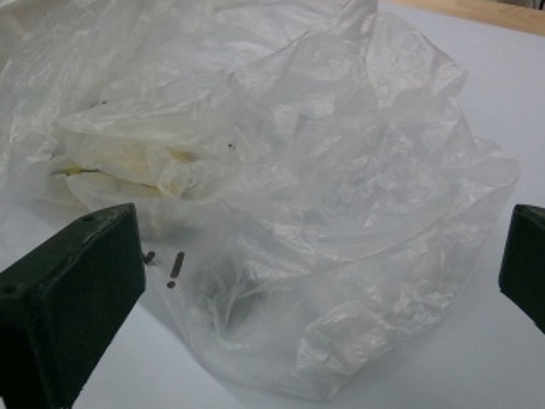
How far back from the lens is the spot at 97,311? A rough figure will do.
7cm
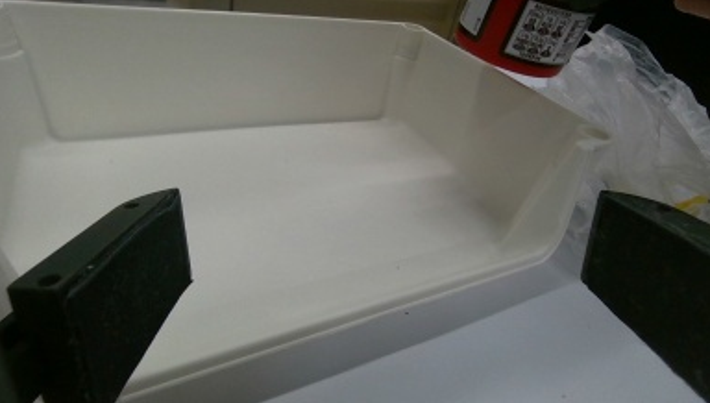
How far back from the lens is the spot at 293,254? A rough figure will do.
21cm
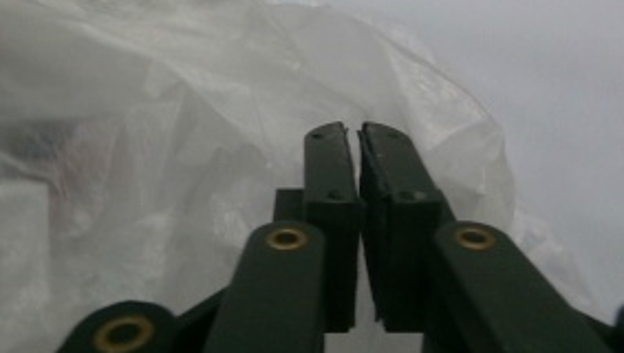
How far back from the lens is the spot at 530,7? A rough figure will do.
15cm
